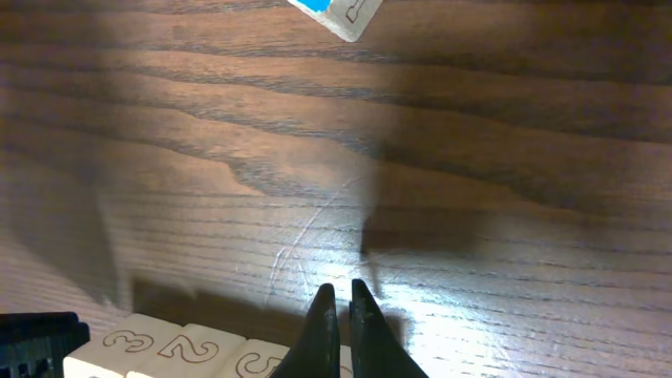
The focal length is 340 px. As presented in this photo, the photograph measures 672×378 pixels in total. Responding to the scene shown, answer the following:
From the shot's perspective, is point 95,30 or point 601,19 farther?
point 95,30

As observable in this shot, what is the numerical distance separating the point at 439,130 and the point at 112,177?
13.0cm

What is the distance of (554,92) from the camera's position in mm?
90

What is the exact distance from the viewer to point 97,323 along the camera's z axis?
160 millimetres

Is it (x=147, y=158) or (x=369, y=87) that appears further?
(x=147, y=158)

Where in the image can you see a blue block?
[336,11]

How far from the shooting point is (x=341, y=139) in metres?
0.109

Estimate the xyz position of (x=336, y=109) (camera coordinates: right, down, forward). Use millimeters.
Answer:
(1, -25, 108)

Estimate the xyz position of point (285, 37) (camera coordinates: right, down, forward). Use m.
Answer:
(-0.015, -0.048, 0.109)

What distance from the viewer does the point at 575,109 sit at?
0.089 metres

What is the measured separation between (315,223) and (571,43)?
89 millimetres

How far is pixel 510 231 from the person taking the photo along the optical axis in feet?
0.324

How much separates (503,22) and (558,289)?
77 mm

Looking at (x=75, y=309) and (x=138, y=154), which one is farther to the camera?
(x=75, y=309)

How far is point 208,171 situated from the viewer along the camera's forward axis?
12.6 centimetres

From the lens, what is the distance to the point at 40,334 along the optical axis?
0.409ft

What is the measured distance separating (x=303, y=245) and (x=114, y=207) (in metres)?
0.087

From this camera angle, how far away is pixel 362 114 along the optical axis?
4.17 inches
